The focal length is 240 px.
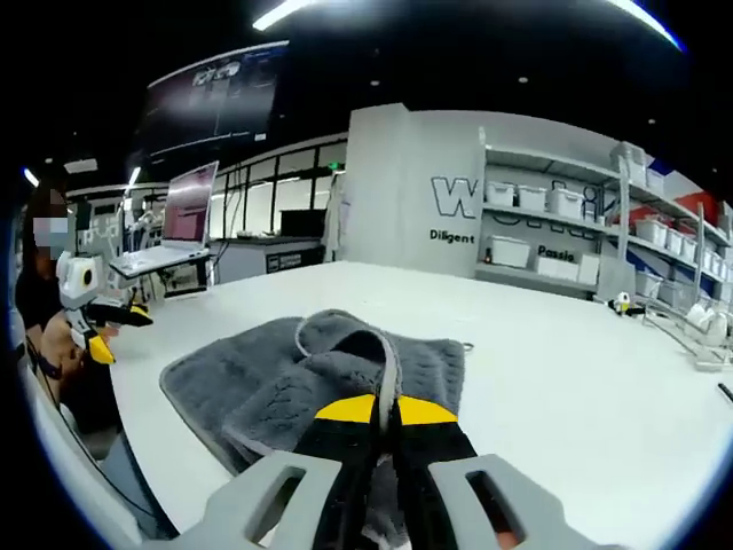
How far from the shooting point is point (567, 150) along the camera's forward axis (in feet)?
6.139

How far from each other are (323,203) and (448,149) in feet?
7.513

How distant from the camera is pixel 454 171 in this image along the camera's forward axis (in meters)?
2.532

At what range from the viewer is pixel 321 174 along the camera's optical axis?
3845 millimetres

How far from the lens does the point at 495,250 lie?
2159 mm

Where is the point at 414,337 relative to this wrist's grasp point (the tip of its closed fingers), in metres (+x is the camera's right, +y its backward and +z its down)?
(0.054, -0.328, 0.045)

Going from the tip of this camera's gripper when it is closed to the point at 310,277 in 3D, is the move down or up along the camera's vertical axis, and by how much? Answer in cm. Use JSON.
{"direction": "up", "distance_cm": 8.4}

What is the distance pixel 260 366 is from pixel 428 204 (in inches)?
108.43

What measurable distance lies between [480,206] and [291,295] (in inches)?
72.14

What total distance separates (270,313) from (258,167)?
17.605 feet

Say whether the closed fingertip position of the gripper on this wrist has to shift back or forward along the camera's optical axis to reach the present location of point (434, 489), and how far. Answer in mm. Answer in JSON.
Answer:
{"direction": "back", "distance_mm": 81}

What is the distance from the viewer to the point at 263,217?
454.1cm

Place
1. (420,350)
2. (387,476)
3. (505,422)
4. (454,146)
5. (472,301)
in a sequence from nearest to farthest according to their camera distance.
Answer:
(387,476) < (505,422) < (420,350) < (472,301) < (454,146)

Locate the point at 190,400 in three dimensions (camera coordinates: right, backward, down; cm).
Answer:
(-22.5, -19.8, 13.7)

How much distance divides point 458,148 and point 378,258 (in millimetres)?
1699

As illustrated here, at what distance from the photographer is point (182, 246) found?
0.529 metres

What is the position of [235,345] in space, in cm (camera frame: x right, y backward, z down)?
(-23.8, -34.0, 9.9)

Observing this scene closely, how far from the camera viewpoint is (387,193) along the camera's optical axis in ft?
9.182

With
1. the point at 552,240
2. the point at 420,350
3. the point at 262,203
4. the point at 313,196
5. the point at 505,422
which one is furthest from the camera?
the point at 262,203

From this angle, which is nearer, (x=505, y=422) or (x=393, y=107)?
(x=505, y=422)

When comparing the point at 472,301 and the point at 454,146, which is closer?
the point at 472,301

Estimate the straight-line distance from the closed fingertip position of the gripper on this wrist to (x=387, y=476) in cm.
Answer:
11.0

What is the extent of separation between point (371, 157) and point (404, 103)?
89.4 cm

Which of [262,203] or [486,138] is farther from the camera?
[262,203]

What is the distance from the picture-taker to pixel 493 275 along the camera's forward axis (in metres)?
2.419

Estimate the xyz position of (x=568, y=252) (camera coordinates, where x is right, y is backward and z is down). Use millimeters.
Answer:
(2137, -2127, -370)

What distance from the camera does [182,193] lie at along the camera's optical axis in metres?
0.543
